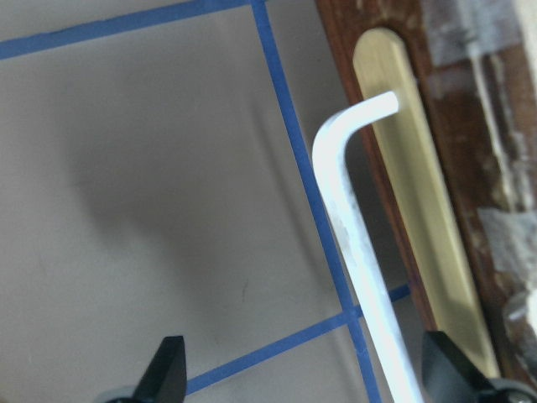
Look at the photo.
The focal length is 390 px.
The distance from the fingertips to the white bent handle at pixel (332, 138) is 9 centimetres.
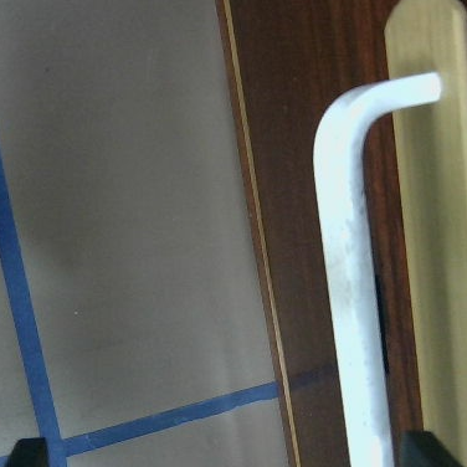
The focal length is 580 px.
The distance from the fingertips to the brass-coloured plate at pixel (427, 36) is 12 centimetres.
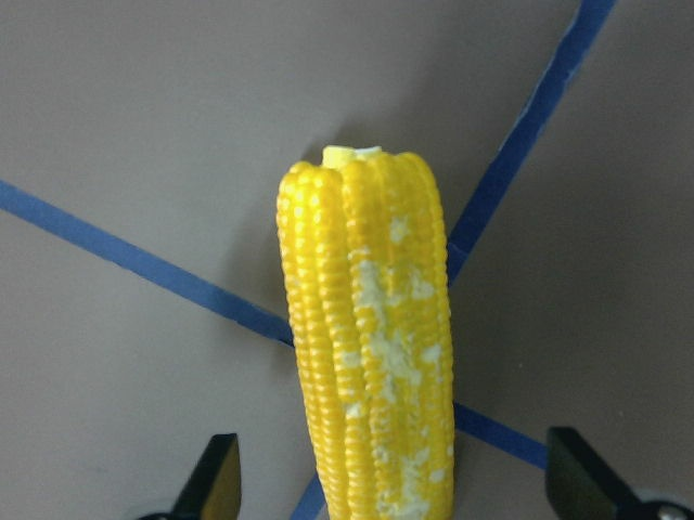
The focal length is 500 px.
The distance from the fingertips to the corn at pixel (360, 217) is 8 centimetres.
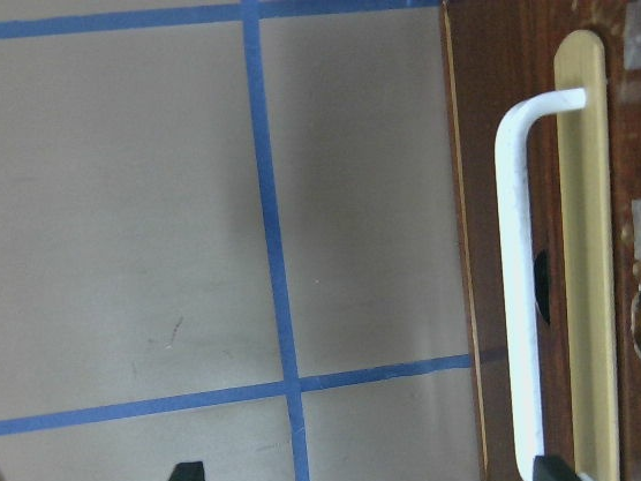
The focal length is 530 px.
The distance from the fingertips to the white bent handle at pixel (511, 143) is 13 centimetres.
